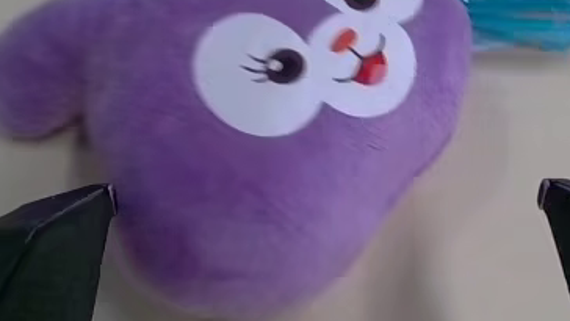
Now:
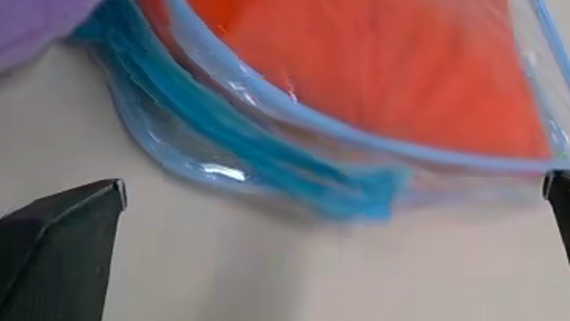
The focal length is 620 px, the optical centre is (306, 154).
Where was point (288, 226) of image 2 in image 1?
[523, 69]
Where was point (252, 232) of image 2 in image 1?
[496, 83]
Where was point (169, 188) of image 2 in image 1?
hidden
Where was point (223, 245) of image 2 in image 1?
[477, 100]
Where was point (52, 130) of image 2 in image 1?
hidden
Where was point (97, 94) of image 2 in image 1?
hidden
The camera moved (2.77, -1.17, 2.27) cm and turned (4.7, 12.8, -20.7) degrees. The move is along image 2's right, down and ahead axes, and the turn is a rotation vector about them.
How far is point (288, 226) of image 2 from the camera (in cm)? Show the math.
In image 1: (523, 69)
Lens distortion: small
With the camera's turn undone = (523, 69) rotated by (-4.7, -12.8, 20.7) degrees = (385, 176)
Disparity in x = 385 - 288 = 97 px
Pixels from centre = 385 - 306 = 79 px
Depth = (focal length * move right - pixels from centre * move ahead) / disparity = (620 * 2.77 - 79 * 2.27) / 97 = (1717.4 - 179.33) / 97 = 1538.07 / 97 = 15.9 cm
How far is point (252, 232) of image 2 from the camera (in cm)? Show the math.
In image 1: (496, 83)
Lens distortion: small
With the camera's turn undone = (496, 83) rotated by (-4.7, -12.8, 20.7) degrees = (358, 179)
Disparity in x = 358 - 252 = 106 px
Pixels from centre = 358 - 306 = 52 px
Depth = (focal length * move right - pixels from centre * move ahead) / disparity = (620 * 2.77 - 52 * 2.27) / 106 = (1717.4 - 118.04) / 106 = 1599.36 / 106 = 15.1 cm
